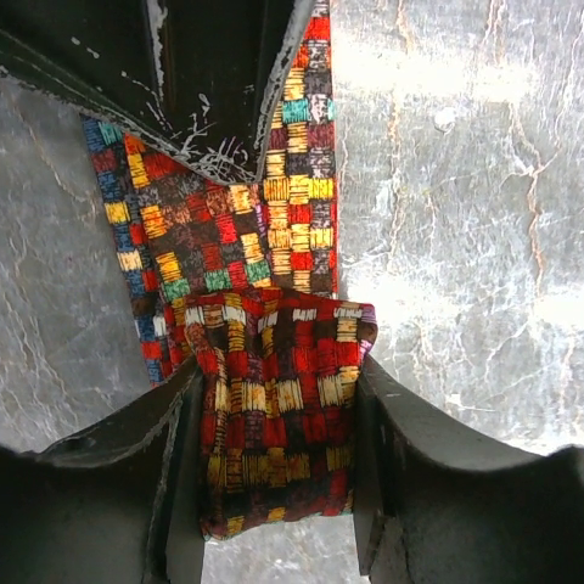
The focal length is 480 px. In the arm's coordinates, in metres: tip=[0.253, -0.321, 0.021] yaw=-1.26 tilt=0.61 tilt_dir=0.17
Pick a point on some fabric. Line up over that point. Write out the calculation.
Fabric: at (279, 353)
Spot straight below the gripper: (282, 353)
Error right in the image: about -0.003 m
Error up in the image: about 0.014 m
Image right, in the arm's axes = (cos(yaw), sin(yaw)) = (cos(-1.26), sin(-1.26)) = (0.306, -0.952)
Image up, in the arm's axes = (-sin(yaw), cos(yaw)) = (0.952, 0.306)
Move = error right * image right + error up * image up = -0.003 * (0.306, -0.952) + 0.014 * (0.952, 0.306) = (0.012, 0.007) m
New position = tip + move = (0.253, -0.321) + (0.012, 0.007) = (0.265, -0.314) m
Distance to move = sqrt(0.012^2 + 0.007^2) = 0.014 m
Already lined up (within 0.02 m)? 0.014 < 0.02, so yes
